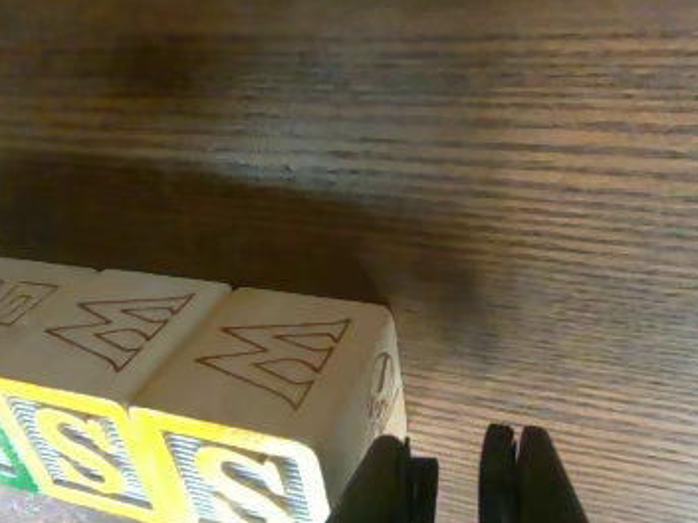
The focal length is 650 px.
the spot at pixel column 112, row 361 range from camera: 104 mm
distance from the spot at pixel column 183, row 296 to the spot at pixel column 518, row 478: 67 mm
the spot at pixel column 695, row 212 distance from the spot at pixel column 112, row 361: 88 mm
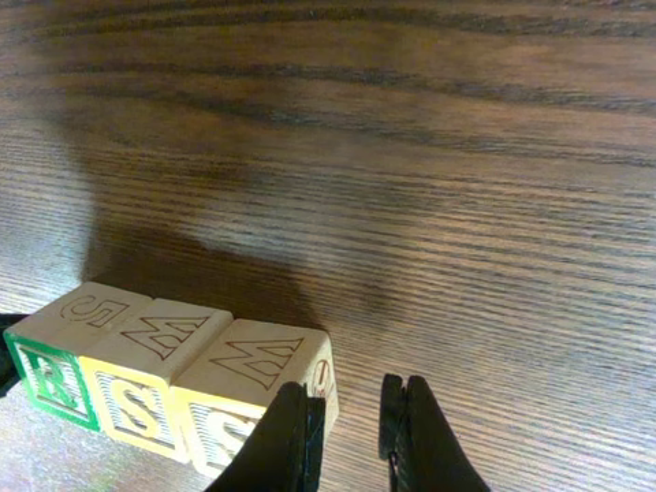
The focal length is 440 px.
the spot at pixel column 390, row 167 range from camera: 96 mm
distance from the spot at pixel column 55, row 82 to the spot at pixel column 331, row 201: 86 mm
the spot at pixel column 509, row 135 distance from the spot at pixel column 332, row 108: 36 mm
